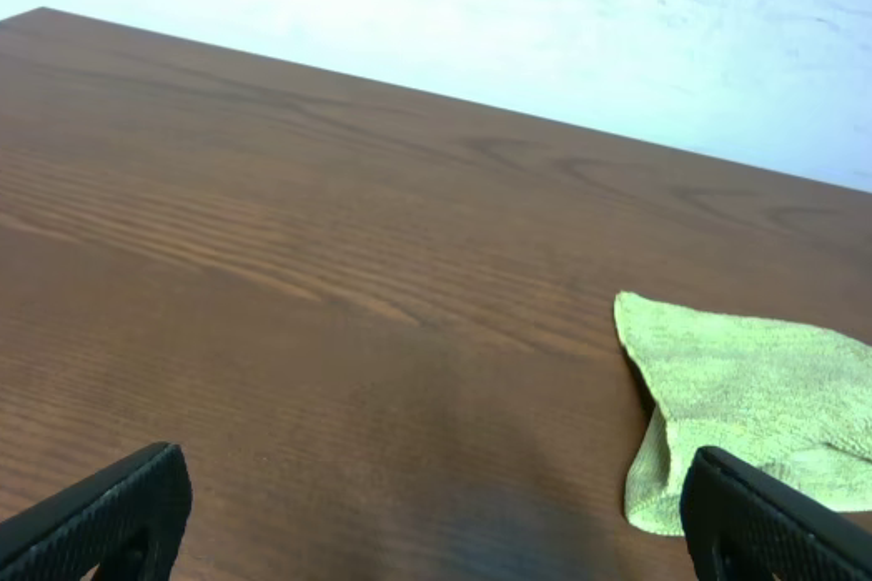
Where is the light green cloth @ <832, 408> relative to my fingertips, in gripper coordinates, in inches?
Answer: Right by 9.6 in, down by 5.5 in, forward by 7.4 in
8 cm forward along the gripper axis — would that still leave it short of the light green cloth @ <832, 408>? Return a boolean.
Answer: True
